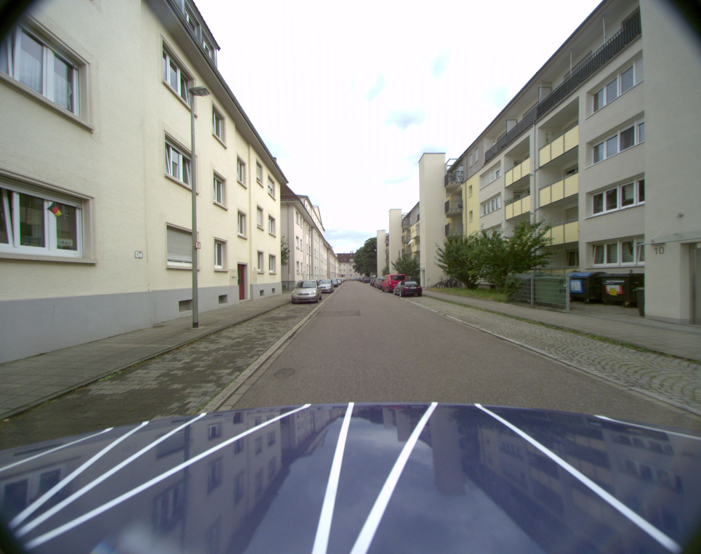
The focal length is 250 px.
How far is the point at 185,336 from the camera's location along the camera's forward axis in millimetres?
6862

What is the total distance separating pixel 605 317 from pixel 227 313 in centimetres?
1478

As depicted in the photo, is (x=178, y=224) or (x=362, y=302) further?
(x=362, y=302)

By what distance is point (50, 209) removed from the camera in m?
5.03

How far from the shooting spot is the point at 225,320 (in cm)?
940

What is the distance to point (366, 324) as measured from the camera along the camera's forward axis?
8730 millimetres

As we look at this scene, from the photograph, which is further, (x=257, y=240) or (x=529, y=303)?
(x=257, y=240)

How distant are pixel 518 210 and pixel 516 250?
6744 millimetres

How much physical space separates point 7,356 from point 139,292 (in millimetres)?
2933

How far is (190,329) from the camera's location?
25.4ft

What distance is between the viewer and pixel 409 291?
19.5m

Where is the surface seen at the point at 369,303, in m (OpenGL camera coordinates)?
(1.15, -1.49, -15.70)

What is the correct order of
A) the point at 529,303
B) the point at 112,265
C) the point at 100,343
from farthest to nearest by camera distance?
the point at 529,303
the point at 112,265
the point at 100,343

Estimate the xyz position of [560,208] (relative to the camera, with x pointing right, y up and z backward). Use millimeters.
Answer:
(14440, 4911, -17061)

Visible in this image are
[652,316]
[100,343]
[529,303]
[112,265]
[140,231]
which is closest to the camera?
[100,343]

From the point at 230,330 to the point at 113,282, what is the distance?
311 cm

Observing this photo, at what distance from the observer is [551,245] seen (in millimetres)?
15019

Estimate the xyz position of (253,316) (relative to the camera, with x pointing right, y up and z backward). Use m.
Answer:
(-4.19, -1.58, -10.47)

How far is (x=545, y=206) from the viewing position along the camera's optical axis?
1669 cm

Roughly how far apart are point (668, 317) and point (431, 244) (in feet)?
75.8

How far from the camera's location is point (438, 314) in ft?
37.2

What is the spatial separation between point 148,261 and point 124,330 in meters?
2.23
